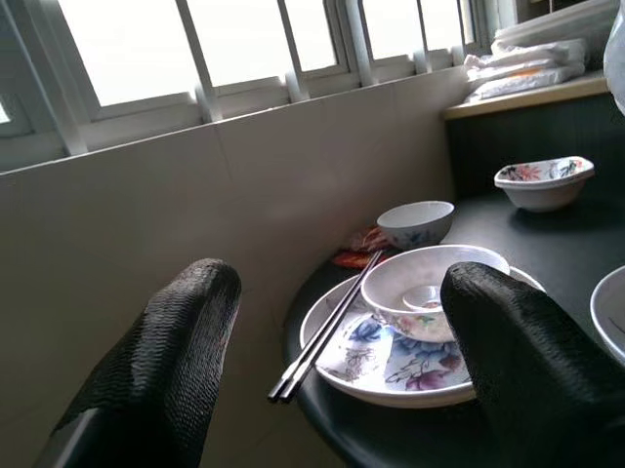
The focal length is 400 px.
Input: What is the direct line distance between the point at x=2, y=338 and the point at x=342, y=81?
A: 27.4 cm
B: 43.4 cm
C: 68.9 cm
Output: C
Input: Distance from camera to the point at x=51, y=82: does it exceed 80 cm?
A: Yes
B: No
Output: B
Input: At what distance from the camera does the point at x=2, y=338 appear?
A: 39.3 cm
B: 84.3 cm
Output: A
